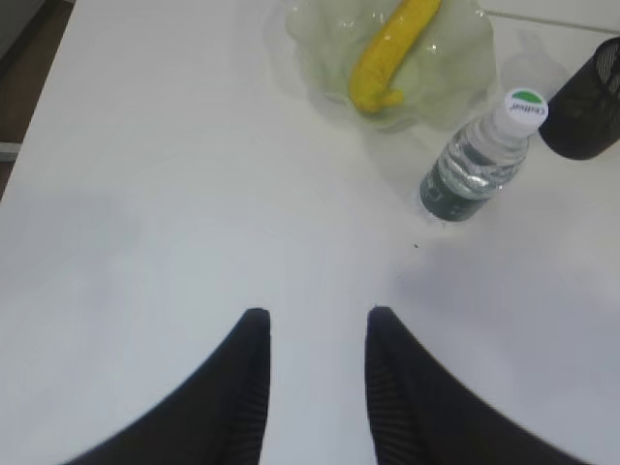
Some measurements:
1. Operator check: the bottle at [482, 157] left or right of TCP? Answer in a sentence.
Relative to the end effector, the bottle at [482, 157] falls on the right.
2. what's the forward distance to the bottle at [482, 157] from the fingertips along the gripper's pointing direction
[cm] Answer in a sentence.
In the pointing direction, the distance still to close between the jaws and the bottle at [482, 157] is 25.5 cm.
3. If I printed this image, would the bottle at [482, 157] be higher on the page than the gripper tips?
Yes.
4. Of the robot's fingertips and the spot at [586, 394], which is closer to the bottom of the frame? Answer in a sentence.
The spot at [586, 394] is nearer the bottom of the frame than the robot's fingertips.
